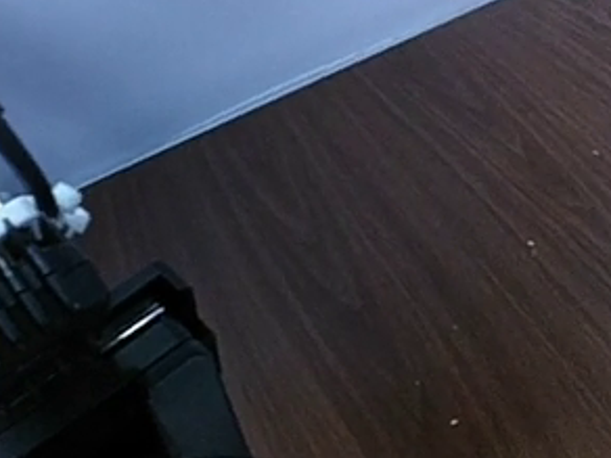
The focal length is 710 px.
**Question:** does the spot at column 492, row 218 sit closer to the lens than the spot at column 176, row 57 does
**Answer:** yes

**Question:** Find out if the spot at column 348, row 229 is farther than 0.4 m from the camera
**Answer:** yes

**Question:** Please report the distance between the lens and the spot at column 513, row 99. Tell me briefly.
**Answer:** Roughly 0.61 m from the viewpoint.

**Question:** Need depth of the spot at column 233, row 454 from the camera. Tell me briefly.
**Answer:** 0.17 m.

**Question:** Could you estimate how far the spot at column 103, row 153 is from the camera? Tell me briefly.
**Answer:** 0.69 m from the camera.

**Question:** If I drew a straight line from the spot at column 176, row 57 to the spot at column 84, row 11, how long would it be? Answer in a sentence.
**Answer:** I'd say 0.11 m.

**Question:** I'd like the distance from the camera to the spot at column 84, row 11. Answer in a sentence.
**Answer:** I'd say 0.58 m.

